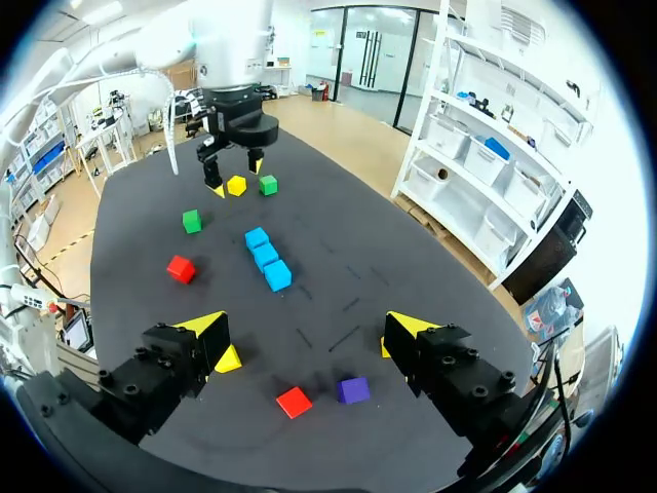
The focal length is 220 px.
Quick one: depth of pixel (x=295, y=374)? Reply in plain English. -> Depth: 9.3 inches.
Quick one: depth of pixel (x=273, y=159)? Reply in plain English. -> Depth: 22.2 inches.
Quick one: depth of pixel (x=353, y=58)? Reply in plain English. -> Depth: 105.0 inches.
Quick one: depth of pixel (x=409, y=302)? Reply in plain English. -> Depth: 12.5 inches.
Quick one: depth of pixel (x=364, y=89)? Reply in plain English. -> Depth: 117.9 inches.
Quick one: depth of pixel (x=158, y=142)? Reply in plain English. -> Depth: 90.1 inches.
